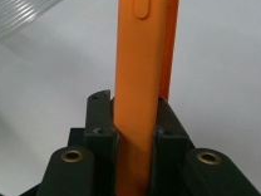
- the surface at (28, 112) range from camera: 0.218m
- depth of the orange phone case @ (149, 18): 0.068m
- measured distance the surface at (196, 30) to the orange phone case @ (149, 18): 0.194m
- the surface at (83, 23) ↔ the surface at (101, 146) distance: 0.237m
